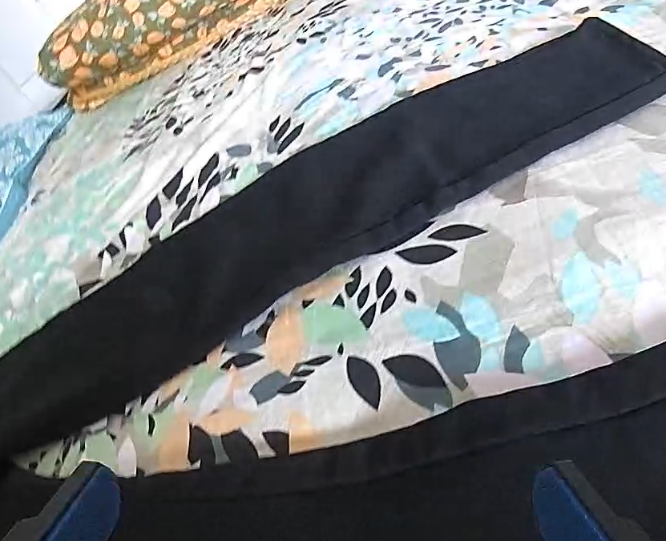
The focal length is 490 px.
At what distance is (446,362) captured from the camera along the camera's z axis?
0.750 ft

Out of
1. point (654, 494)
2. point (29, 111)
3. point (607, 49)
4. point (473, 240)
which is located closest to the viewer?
point (654, 494)

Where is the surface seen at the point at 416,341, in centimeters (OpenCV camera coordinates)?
(4.2, 3.6, 24.7)

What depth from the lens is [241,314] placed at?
0.332m

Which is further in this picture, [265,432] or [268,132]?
[268,132]

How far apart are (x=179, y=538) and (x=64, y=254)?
1.689 ft

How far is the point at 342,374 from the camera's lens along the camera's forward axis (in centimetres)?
25.4

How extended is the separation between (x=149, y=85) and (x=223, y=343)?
98.8 cm

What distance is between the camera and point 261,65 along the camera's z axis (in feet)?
2.288

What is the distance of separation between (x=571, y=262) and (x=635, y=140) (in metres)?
0.116

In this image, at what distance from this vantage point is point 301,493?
0.209 meters

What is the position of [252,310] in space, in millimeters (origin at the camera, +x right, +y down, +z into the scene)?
(-55, 27, 330)

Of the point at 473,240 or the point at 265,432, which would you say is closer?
the point at 265,432

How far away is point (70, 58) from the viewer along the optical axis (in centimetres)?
94.3

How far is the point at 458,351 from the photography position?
23.0cm

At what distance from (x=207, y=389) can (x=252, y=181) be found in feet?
0.721

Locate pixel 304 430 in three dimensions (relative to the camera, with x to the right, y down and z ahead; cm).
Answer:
(-1.4, 8.1, 24.0)

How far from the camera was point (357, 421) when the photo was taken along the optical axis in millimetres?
230

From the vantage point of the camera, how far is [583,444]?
0.164 metres

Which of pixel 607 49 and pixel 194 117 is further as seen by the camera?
pixel 194 117

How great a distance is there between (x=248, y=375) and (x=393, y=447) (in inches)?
4.44

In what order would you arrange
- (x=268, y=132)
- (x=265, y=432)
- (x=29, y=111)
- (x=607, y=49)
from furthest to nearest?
1. (x=29, y=111)
2. (x=268, y=132)
3. (x=607, y=49)
4. (x=265, y=432)

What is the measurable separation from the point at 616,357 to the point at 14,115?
2.753m
